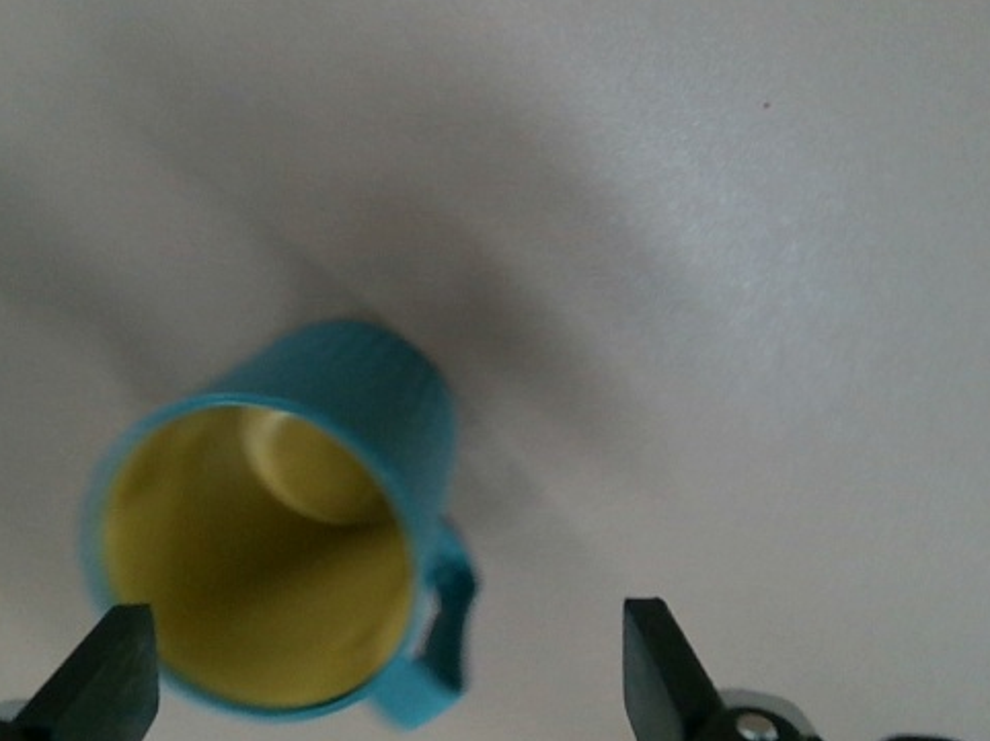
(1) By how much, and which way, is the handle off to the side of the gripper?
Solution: Right: 0.6 cm
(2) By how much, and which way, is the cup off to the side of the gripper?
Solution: Left: 4.8 cm
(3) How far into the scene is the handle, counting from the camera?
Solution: 22.2 cm
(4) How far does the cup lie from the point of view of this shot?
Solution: 26.7 cm
